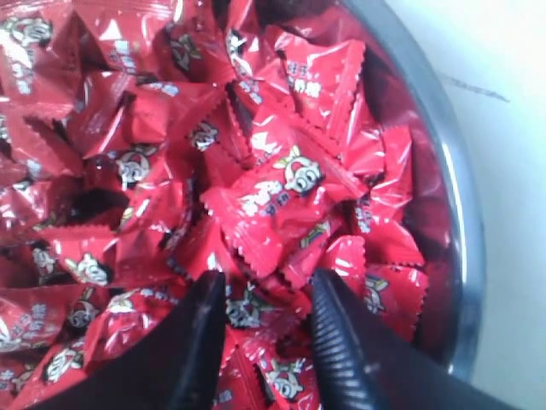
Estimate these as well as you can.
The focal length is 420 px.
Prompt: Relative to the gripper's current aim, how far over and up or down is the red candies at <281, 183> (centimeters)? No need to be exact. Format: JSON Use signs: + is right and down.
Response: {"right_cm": 0, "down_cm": -3}

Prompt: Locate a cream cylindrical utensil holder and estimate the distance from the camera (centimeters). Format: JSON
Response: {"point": null, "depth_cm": null}

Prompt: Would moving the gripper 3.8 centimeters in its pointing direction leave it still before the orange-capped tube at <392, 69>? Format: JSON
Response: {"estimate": null}

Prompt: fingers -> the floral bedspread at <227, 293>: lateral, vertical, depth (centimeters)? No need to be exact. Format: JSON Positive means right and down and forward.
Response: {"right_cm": null, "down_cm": null, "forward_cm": null}

